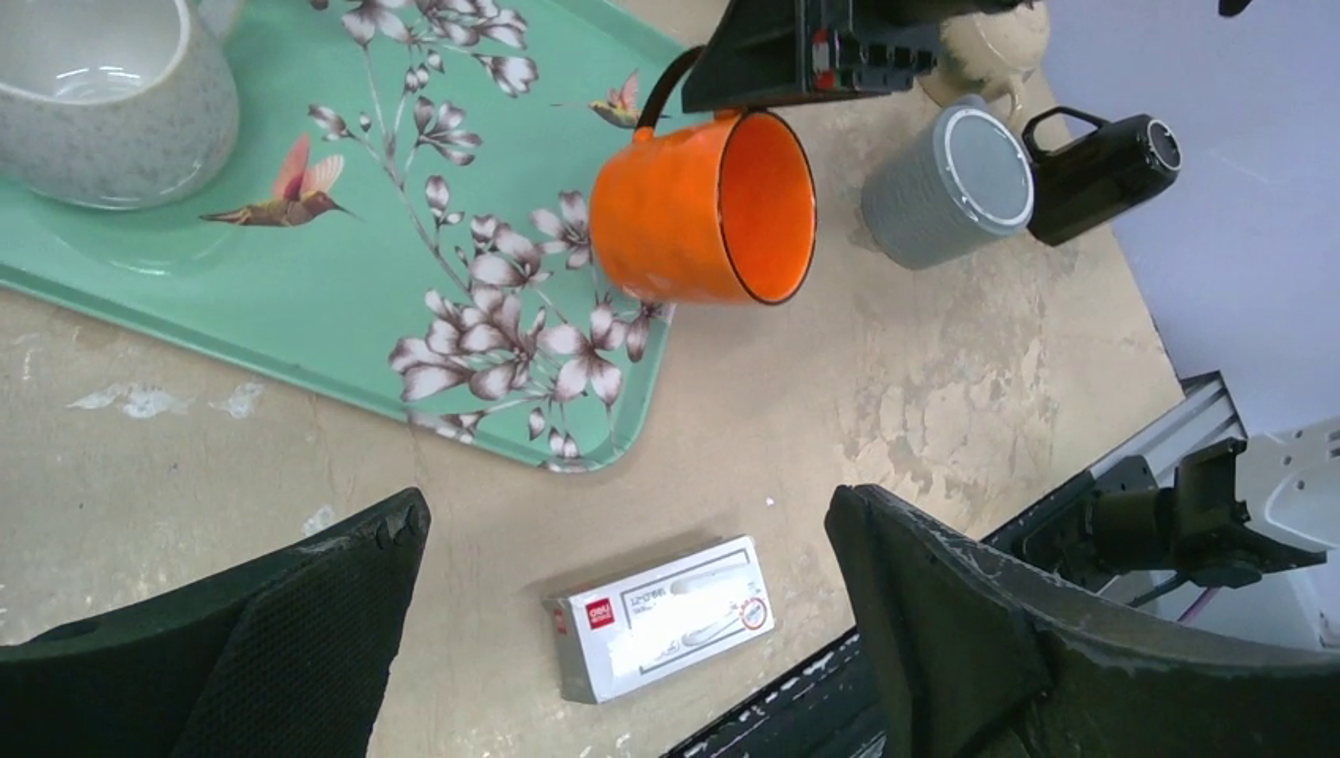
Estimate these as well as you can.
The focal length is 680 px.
> Between saying the green floral tray at [375, 269] is on the photo's right and saying it is on the photo's left, which is accurate, the first or the second?
the second
> Would pushing the grey ribbed cup to the right, as seen from the camera, move it toward the black handle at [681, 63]?
no
> Should I advise someone starting from the grey ribbed cup to search to the right in the image for the white mug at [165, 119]?
no
> Which way should the white mug slide to get closer to the centre of the photo, left or right?
right
> If a robot cleared objects in order of distance from the camera, nearest first, would the white mug be cleared before the grey ribbed cup?
yes
